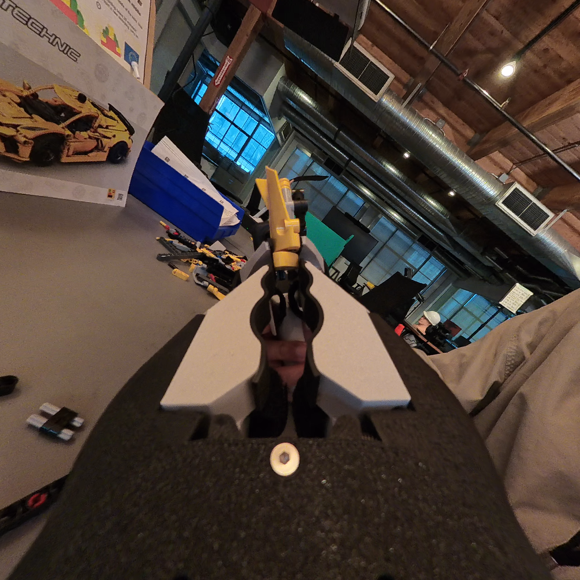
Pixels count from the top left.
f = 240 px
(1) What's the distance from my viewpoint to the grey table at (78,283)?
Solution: 0.233 m.
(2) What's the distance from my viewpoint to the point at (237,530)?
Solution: 0.041 m.
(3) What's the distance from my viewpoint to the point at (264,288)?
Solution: 0.112 m.
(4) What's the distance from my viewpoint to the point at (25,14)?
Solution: 0.215 m.
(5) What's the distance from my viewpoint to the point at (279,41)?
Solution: 3.983 m.
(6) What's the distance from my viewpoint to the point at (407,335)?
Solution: 3.518 m.
